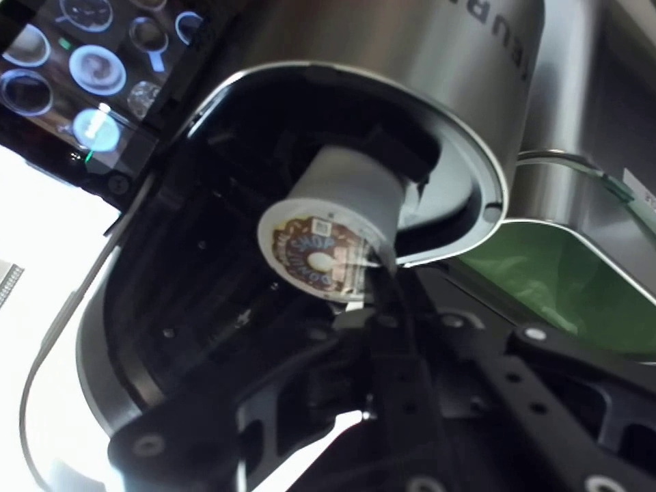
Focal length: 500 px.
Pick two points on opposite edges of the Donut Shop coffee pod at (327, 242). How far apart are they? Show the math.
True span: about 5.7 cm
Edge pixels: (291, 283), (392, 171)
Apparent span = sqrt((392 - 291)^2 + (283 - 171)^2) = 151 px
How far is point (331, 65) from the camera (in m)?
0.145
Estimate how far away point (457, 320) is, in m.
0.127
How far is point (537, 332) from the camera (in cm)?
11.9
